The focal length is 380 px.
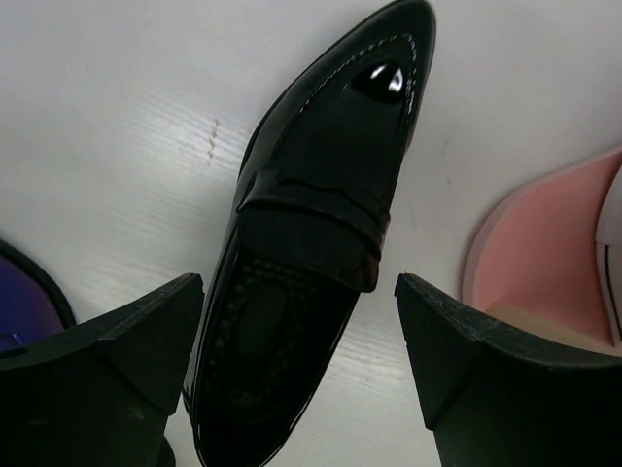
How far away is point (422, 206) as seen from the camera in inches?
11.61

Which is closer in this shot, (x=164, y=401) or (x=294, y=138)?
(x=164, y=401)

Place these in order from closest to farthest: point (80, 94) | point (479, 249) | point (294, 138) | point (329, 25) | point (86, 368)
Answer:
1. point (86, 368)
2. point (294, 138)
3. point (80, 94)
4. point (329, 25)
5. point (479, 249)

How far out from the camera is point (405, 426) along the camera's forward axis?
31.9 centimetres

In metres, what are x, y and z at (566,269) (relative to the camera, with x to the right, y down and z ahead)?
(0.199, 0.024, 0.297)

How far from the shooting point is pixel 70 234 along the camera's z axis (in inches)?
9.97

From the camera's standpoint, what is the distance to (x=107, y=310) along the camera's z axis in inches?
10.39

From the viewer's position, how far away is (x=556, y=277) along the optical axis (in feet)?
0.971

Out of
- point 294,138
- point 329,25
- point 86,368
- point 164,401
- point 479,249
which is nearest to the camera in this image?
point 86,368

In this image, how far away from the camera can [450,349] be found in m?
0.096

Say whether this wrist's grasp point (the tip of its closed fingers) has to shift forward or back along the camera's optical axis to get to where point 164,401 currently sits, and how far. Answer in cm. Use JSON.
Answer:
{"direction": "back", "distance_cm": 3.6}

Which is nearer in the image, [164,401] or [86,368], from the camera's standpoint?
[86,368]

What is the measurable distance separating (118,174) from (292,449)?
0.245 meters

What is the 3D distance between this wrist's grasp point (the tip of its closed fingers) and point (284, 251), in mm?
49

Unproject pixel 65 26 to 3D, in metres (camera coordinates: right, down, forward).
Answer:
(-0.156, -0.133, 0.236)

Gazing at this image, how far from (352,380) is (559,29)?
12.69 inches

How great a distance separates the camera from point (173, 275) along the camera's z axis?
26.9cm

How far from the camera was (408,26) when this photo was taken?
8.92 inches

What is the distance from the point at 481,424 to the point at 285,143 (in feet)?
0.575

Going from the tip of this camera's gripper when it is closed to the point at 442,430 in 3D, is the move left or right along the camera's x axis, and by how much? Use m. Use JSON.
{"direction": "right", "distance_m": 0.041}

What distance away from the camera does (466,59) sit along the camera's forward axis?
0.286m

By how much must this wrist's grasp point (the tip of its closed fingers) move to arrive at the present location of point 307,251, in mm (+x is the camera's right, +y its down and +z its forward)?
(3, -10, 47)

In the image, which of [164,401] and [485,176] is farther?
[485,176]

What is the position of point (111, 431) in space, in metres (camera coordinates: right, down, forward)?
(-0.045, 0.043, 0.084)

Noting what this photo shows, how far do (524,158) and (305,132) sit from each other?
195mm

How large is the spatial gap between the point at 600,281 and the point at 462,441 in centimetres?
29.0

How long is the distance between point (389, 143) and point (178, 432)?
25.7 cm
